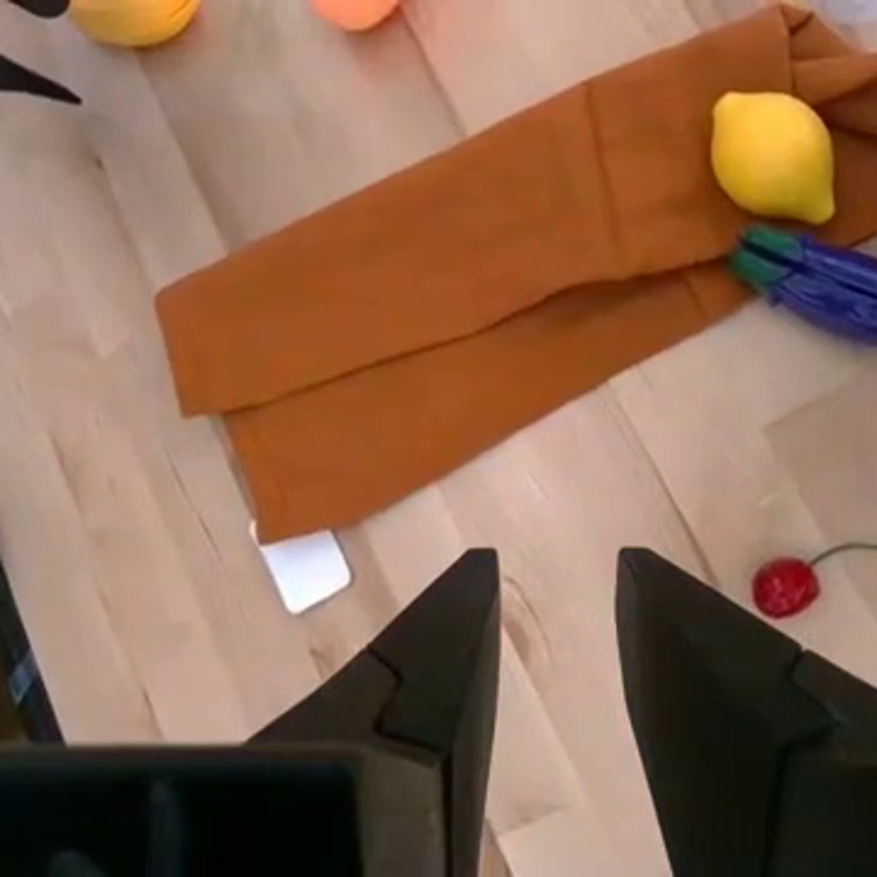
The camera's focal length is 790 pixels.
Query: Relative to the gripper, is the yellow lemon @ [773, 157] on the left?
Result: no
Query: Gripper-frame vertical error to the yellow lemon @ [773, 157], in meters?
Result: up 0.054 m
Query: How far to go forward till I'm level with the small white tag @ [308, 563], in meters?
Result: approx. 0.236 m
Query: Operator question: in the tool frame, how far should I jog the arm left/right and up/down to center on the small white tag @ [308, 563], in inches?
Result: left 3.9 in; down 5.0 in
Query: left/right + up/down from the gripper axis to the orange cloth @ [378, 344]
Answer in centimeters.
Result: left 6.5 cm; down 3.0 cm
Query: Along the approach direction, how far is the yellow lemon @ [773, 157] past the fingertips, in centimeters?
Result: approx. 23.3 cm
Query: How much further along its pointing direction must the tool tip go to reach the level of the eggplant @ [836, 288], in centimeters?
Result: approx. 21.5 cm
